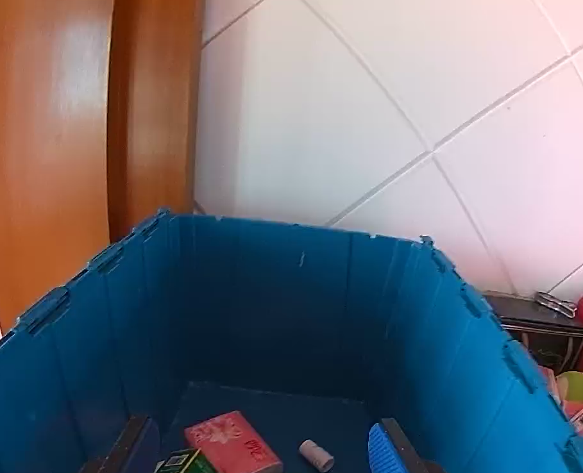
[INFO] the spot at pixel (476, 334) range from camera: 13 inches
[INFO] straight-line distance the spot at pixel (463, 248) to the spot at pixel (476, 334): 17 inches
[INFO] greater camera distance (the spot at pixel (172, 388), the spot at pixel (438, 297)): the spot at pixel (172, 388)
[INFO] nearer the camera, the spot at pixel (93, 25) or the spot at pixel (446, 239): the spot at pixel (93, 25)
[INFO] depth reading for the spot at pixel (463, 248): 29 inches
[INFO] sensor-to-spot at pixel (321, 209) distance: 28 inches
